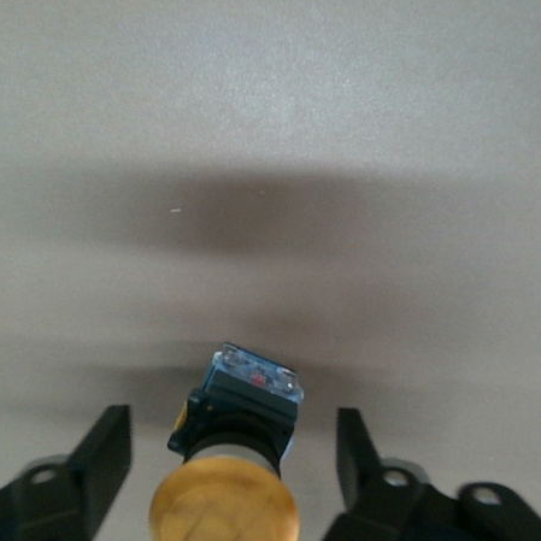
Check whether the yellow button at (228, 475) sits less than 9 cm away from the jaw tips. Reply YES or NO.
YES
